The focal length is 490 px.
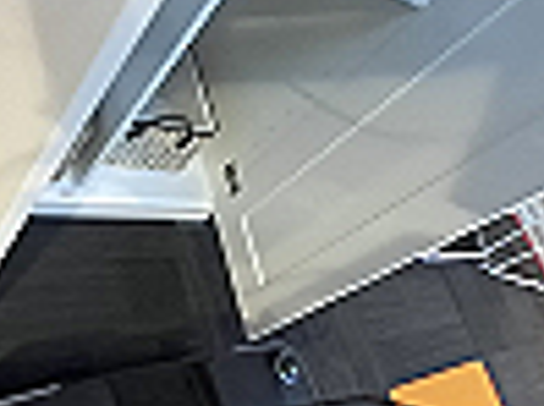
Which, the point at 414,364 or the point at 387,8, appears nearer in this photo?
the point at 387,8

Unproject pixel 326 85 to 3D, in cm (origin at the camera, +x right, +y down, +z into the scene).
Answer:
(10.5, -22.7, 97.8)

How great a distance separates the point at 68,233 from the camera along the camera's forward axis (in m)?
1.126

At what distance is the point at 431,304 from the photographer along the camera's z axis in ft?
6.189

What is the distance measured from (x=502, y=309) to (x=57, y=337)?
6.222 feet

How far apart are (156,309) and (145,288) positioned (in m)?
0.061

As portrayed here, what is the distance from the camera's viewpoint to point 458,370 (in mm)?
1789

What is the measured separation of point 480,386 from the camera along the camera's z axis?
1.818 metres

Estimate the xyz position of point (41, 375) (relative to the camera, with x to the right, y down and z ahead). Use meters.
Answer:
(-0.454, 0.341, 0.923)

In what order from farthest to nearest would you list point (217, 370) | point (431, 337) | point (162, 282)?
1. point (431, 337)
2. point (162, 282)
3. point (217, 370)

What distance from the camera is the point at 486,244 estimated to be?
2.349 meters

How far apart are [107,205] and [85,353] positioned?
35.2 cm

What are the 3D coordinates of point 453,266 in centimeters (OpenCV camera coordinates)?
(76.6, 27.1, 213.0)

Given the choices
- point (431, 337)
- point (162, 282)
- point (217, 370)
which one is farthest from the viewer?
point (431, 337)

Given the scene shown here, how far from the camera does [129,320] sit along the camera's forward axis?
1.107 meters

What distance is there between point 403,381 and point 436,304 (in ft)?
1.393

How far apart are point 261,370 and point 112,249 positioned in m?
0.489

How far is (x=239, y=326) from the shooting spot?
1.284m

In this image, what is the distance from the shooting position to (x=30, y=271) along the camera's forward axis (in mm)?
1020

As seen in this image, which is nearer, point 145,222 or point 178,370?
point 178,370

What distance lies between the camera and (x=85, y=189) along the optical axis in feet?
3.620

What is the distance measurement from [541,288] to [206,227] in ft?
6.452
